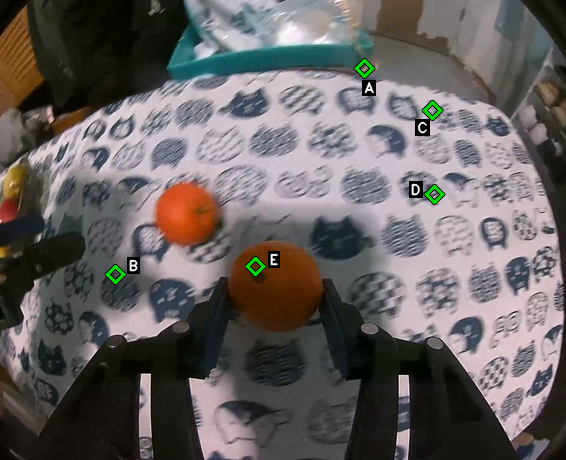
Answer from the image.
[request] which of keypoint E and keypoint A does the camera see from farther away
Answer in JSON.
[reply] {"value": "keypoint A"}
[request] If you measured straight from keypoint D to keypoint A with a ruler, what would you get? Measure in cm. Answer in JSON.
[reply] {"value_cm": 27.7}
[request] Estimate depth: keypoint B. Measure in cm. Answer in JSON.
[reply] {"value_cm": 15.3}
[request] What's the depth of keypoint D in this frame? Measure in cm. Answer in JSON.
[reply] {"value_cm": 16.9}
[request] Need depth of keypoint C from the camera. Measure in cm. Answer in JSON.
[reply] {"value_cm": 18.3}
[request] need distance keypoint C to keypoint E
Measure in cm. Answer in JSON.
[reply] {"value_cm": 23.9}
